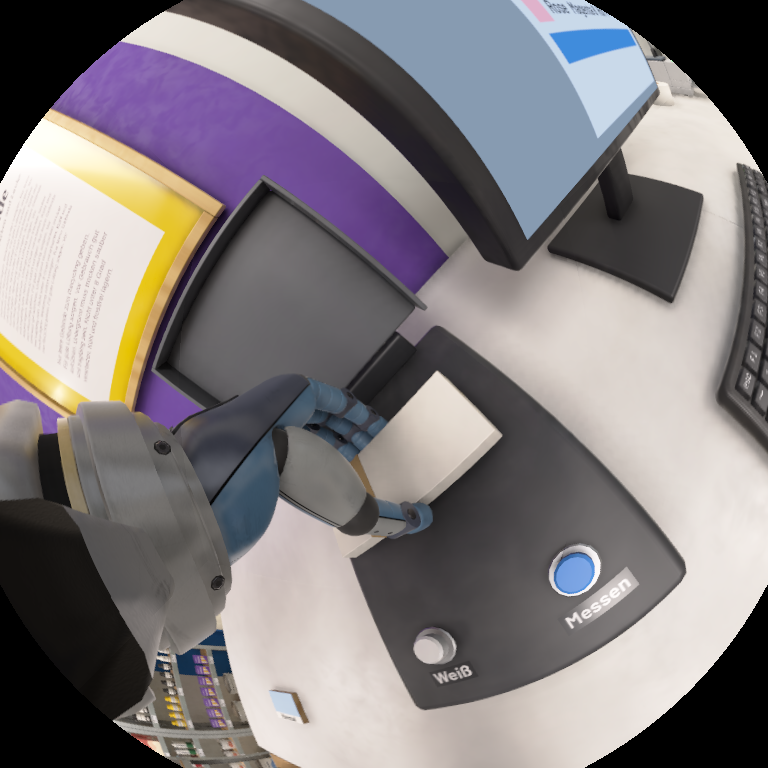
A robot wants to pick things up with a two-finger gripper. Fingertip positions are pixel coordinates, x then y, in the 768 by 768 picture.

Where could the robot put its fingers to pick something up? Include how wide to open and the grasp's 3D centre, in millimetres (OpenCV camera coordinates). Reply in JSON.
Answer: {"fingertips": [[415, 617], [457, 671]], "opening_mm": 46, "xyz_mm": [30, 150, 94]}

